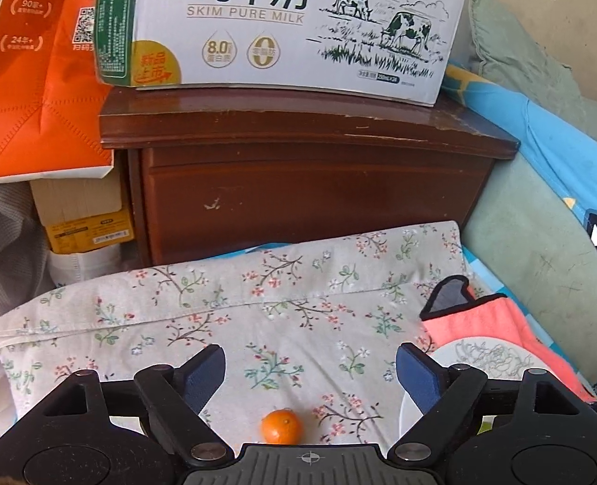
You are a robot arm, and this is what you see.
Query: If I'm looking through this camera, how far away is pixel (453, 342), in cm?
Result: 30.0 centimeters
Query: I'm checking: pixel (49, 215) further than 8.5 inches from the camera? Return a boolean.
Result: True
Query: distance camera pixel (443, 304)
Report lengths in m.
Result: 0.356 meters
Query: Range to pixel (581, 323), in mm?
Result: 328 millimeters
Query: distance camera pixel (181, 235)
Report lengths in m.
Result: 0.330 meters
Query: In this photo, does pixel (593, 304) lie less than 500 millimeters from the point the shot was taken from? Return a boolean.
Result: True
